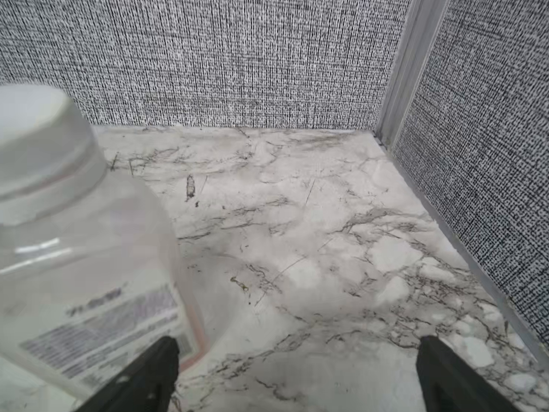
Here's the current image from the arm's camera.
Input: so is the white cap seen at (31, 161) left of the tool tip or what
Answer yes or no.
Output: yes
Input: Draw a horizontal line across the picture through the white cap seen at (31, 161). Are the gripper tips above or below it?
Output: below
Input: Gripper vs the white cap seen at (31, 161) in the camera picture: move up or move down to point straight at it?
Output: up
